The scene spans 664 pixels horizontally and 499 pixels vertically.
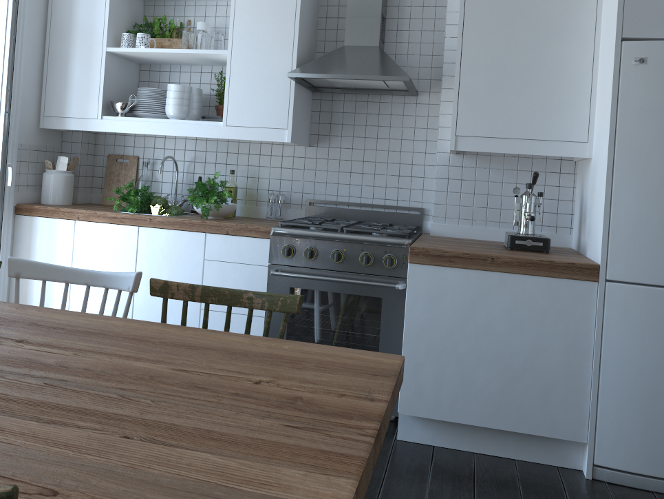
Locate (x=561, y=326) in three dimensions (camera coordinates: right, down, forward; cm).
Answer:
(95, 31, 259)

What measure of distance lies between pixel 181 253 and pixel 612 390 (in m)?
2.16

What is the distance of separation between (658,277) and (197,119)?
2.56m

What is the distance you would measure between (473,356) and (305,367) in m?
1.41

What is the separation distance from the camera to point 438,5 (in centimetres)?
335

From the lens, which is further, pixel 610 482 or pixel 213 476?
pixel 610 482

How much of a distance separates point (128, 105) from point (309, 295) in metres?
1.58

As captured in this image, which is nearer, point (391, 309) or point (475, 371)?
point (475, 371)

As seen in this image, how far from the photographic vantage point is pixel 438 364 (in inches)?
107

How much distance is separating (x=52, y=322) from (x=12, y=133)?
2.16 meters

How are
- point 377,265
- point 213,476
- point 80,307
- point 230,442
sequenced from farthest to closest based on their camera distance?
1. point 80,307
2. point 377,265
3. point 230,442
4. point 213,476

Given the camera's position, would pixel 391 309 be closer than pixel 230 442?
No

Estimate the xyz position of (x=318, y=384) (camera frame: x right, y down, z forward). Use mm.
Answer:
(-28, 286, 1344)

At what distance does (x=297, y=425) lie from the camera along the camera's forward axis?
1.13 m

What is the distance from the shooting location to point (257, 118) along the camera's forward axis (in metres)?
3.26

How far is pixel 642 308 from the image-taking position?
2491 millimetres

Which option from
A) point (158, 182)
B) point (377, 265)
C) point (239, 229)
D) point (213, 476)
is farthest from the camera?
point (158, 182)

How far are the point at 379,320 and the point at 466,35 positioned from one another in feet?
4.70

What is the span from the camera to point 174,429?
3.53ft

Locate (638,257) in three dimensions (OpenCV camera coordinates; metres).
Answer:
(1.24, 0.03, 2.47)

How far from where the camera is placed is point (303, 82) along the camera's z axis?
329cm

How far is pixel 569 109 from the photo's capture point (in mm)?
2777

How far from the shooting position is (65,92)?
3.51 m
